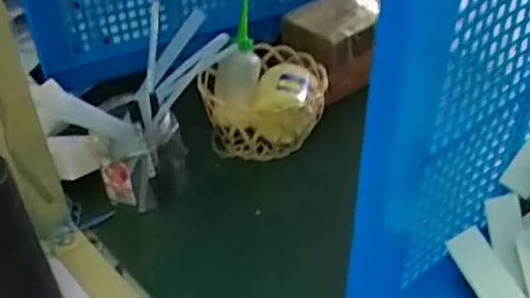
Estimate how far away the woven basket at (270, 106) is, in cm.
87.0
